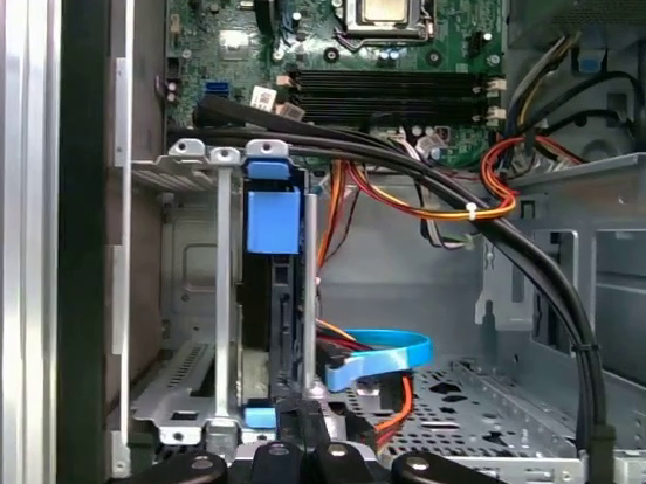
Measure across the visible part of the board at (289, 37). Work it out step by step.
Actual size ≈ 24.3 cm
Edge pixels: (169, 37), (502, 37)
Apparent size = 502 - 169 = 333 px
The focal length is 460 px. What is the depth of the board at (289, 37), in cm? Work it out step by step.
Depth = focal length * actual size / apparent size = 460 * 24.3 / 333 = 33.6 cm
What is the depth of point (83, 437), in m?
0.18
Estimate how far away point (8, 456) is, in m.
0.35
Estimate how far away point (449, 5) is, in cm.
33.4
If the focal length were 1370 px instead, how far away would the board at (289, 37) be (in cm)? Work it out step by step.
Depth = focal length * actual size / apparent size = 1370 * 24.3 / 333 = 100.0 cm
